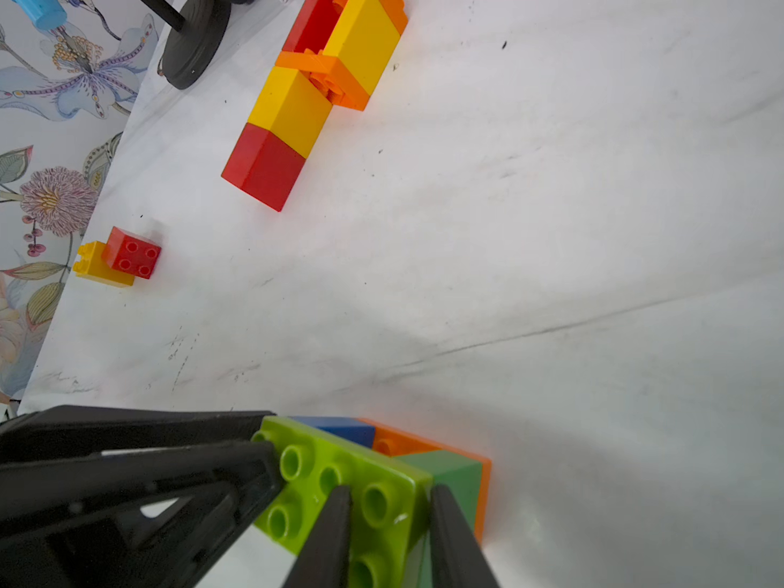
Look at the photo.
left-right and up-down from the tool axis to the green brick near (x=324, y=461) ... left 19 millimeters, then up 7 millimeters
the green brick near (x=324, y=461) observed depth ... 101 millimeters
